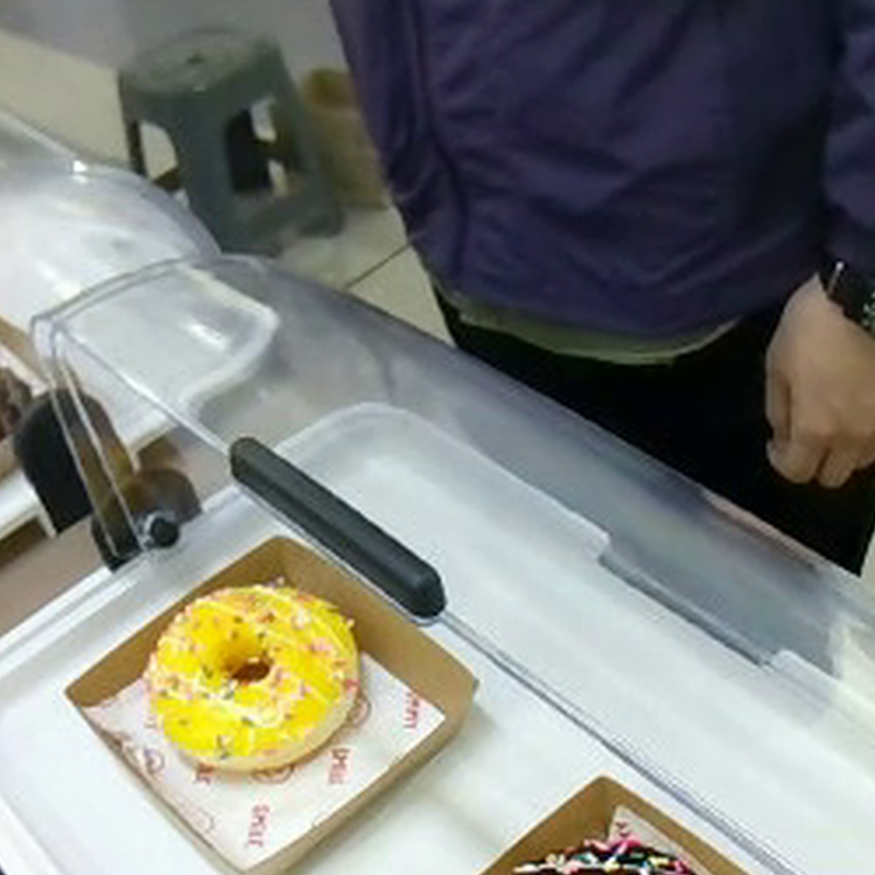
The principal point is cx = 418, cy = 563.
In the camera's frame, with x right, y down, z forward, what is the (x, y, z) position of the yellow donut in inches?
[-2.8, 1.9, 22.2]
